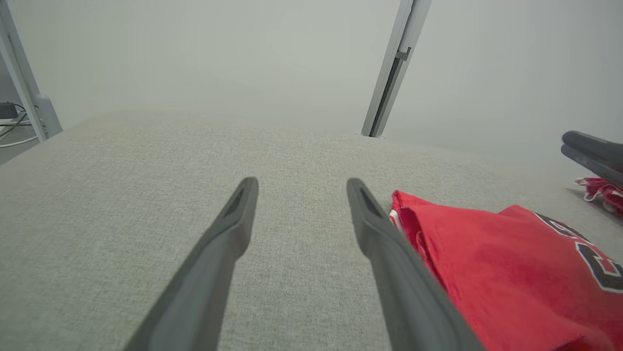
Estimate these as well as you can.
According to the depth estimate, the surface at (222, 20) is 59.6 cm from the camera.
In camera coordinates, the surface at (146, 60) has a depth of 65.1 cm.
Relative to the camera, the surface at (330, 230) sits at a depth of 23.3 cm.
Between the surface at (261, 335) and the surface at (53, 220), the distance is 21.2 cm.
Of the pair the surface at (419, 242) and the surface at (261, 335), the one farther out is the surface at (419, 242).
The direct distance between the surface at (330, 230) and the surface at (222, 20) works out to 61.5 cm.
